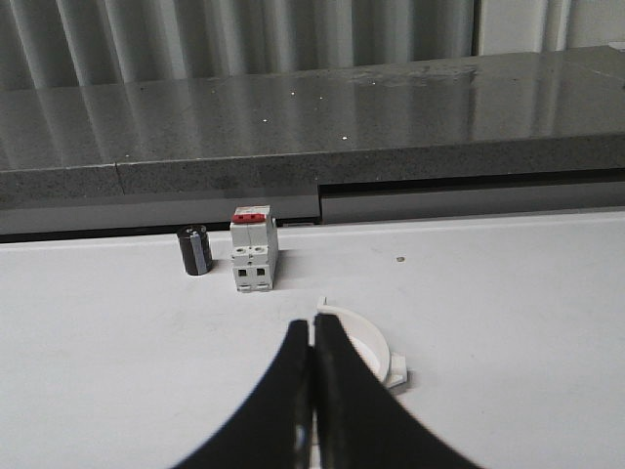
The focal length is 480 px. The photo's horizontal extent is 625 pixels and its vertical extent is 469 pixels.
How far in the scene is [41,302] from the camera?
481 mm

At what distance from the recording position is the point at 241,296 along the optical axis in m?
0.463

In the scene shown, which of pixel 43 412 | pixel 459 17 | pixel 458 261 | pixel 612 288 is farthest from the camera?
pixel 459 17

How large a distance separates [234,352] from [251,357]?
1.6 centimetres

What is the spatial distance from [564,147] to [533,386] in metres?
0.286

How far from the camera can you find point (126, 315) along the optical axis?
1.479ft

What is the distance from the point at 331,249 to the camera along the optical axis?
52.9 cm

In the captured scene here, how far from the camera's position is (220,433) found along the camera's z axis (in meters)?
0.070

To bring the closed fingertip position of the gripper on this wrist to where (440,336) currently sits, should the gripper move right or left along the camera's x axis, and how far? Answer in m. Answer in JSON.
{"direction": "right", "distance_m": 0.103}

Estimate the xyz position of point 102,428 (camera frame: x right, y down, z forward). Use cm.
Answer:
(-14.2, 14.1, 33.3)

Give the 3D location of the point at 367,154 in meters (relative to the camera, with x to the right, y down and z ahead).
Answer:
(0.064, -0.075, 0.531)

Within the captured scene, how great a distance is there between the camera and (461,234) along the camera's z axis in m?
0.536

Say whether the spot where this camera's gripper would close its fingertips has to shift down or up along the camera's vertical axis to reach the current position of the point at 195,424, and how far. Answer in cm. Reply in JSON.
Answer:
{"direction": "down", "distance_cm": 10.5}

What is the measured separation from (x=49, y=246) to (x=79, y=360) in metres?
0.246

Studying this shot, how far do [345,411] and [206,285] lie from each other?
1.393ft

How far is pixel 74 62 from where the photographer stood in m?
1.098

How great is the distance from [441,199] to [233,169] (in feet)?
0.811

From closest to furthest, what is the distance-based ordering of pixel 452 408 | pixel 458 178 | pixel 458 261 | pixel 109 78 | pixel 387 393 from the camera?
1. pixel 387 393
2. pixel 452 408
3. pixel 458 261
4. pixel 458 178
5. pixel 109 78

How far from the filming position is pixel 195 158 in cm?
55.3

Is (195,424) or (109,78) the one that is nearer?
(195,424)

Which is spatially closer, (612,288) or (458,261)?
(612,288)

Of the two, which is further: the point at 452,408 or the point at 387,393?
the point at 452,408

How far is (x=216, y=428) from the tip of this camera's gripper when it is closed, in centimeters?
24.4

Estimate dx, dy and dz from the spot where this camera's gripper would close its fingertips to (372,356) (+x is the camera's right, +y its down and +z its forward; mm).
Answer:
(45, 69, 251)

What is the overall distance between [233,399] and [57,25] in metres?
1.072

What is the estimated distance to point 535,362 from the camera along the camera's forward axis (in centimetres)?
35.5

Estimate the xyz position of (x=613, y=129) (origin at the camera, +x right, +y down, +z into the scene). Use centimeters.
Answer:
(32.6, -10.0, 51.9)
